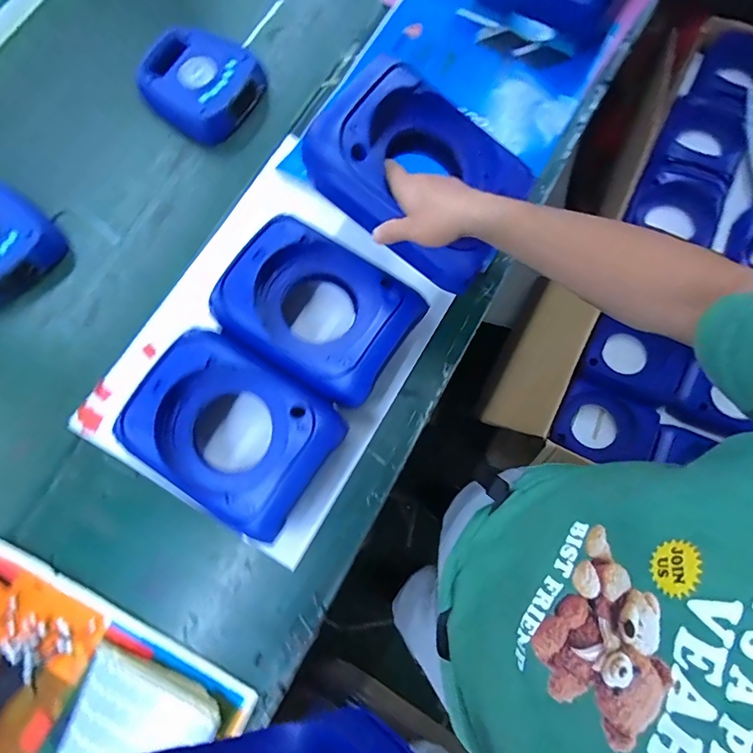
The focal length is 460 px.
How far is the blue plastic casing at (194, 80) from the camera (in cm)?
70.5
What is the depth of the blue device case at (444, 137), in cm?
49.4
